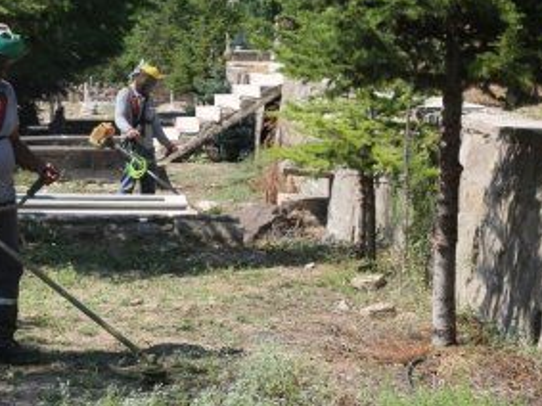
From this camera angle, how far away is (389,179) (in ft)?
42.0

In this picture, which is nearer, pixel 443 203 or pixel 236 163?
pixel 443 203

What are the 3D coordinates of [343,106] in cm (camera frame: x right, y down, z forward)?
(56, -75, 1245)

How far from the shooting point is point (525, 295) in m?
9.36

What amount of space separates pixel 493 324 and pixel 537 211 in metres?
0.93

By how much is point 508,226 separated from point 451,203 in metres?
0.69

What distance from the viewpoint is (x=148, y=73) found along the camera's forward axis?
16403mm

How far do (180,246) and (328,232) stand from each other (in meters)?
1.56

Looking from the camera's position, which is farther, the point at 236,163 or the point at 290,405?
the point at 236,163

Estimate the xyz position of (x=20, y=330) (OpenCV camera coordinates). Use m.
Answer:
(-1.57, 0.80, 10.02)

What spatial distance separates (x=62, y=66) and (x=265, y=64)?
437 cm

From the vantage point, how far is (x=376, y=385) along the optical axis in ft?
27.5

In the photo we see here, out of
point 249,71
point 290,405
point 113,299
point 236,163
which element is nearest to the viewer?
point 290,405

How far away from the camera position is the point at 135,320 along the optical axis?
34.6 ft

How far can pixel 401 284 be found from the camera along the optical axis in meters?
11.6

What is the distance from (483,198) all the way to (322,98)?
180cm

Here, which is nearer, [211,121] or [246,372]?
[246,372]

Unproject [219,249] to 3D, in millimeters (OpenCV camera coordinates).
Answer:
(-461, 418, 14296)

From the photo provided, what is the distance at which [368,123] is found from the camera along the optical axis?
1215cm

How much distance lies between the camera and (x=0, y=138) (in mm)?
9290

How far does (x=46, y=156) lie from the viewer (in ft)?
71.2

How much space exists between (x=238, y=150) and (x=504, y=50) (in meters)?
19.1

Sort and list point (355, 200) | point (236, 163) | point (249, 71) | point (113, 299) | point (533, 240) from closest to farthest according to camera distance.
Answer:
point (533, 240) < point (113, 299) < point (355, 200) < point (236, 163) < point (249, 71)
